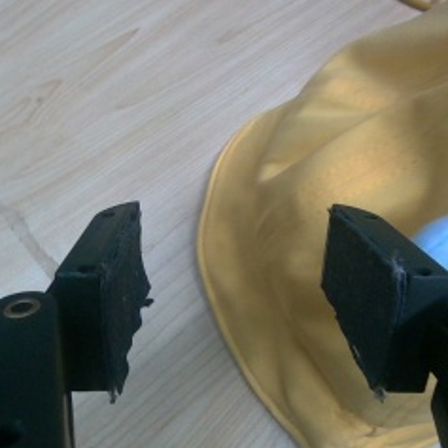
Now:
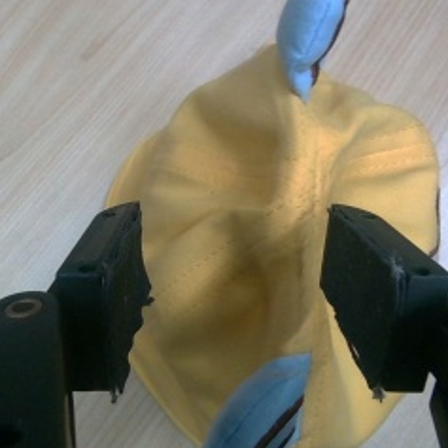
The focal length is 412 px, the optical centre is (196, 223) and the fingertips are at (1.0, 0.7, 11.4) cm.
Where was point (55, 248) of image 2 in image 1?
[159, 190]
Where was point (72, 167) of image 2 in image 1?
[189, 125]
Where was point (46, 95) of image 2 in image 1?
[177, 64]
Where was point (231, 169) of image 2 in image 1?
[390, 96]
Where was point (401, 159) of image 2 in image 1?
out of view
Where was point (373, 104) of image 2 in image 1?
out of view
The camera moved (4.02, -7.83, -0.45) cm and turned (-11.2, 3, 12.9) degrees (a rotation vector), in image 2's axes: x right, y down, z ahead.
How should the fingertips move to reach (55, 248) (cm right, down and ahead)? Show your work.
In image 1: (159, 190)
Lens distortion: small
With the camera's turn undone = (159, 190) rotated by (11.2, -3, -12.9) degrees = (120, 119)
Shift in y = 119 - 248 = -129 px
Pixels from centre = 119 - 223 = -104 px
Depth = (focal length × move down - pixels from centre × move ahead) / shift = (412 × (-7.83) - (-104) × (-0.45)) / (-129) = (-3225.96 - 46.8) / (-129) = -3272.76 / (-129) = 25.4 cm
Right of the camera = (x - centre x) × depth / focal length = (55 - 196) × 25.4 / 412 = -8.7 cm
Down from the camera = (y - centre y) × depth / focal length = (248 - 223) × 25.4 / 412 = 1.5 cm
Offset = (right, down, depth) - fingertips = (-8.7, 1.5, 25.4) - (1.0, 0.7, 11.4) = (-9.7, 0.8, 14.0) cm
Between the fingers? no
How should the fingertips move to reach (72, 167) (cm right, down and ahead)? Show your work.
In image 1: (189, 125)
Lens distortion: small
With the camera's turn undone = (189, 125) rotated by (11.2, -3, -12.9) degrees = (133, 42)
Shift in y = 42 - 167 = -125 px
Pixels from centre = 42 - 223 = -181 px
Depth = (focal length × move down - pixels from centre × move ahead) / shift = (412 × (-7.83) - (-181) × (-0.45)) / (-125) = (-3225.96 - 81.45) / (-125) = -3307.41 / (-125) = 26.5 cm
Right of the camera = (x - centre x) × depth / focal length = (72 - 196) × 26.5 / 412 = -8.0 cm
Down from the camera = (y - centre y) × depth / focal length = (167 - 223) × 26.5 / 412 = -3.6 cm
Offset = (right, down, depth) - fingertips = (-8.0, -3.6, 26.5) - (1.0, 0.7, 11.4) = (-9.0, -4.3, 15.1) cm
Between the fingers? no
